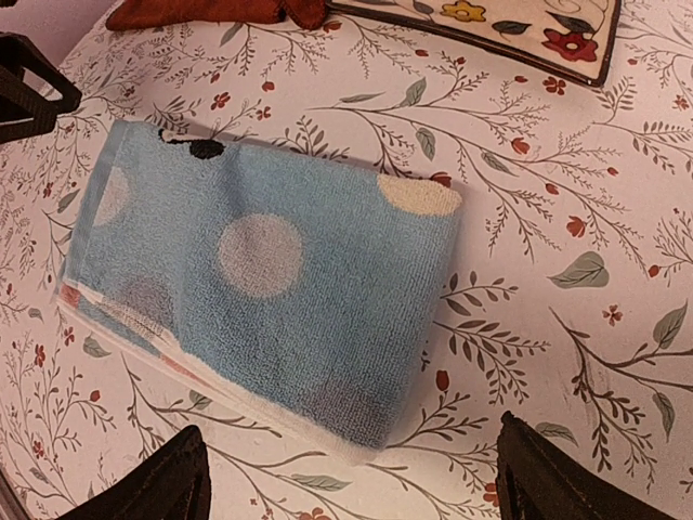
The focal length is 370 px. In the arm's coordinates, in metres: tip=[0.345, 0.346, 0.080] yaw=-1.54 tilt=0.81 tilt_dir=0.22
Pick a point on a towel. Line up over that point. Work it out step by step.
Towel: pixel (267, 273)
Going straight down, the gripper lands at: (378, 426)
Gap right in the image ~ -0.052 m
Gap up in the image ~ 0.071 m
Image right, in the arm's axes = (cos(yaw), sin(yaw)) = (cos(-1.54), sin(-1.54)) = (0.031, -1.000)
Image up, in the arm's axes = (-sin(yaw), cos(yaw)) = (1.000, 0.031)
Move = gap right * image right + gap up * image up = -0.052 * (0.031, -1.000) + 0.071 * (1.000, 0.031) = (0.069, 0.054) m
Goal = tip + move = (0.345, 0.346) + (0.069, 0.054) = (0.414, 0.400) m
Length of the move = sqrt(0.069**2 + 0.054**2) = 0.088 m
Already lined up (within 0.02 m)? 0.088 >= 0.02, so no
